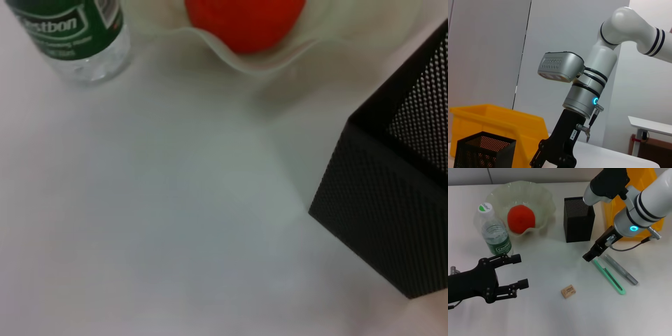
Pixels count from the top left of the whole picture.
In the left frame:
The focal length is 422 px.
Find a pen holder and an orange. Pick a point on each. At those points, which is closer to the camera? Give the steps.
Pen holder: at (393, 202), depth: about 17.1 cm
Orange: at (245, 21), depth: about 25.7 cm
Depths: 17.1 < 25.7
Closer to the camera: pen holder
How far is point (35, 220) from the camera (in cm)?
25.7
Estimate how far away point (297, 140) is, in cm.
27.1
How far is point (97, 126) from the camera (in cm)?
28.0
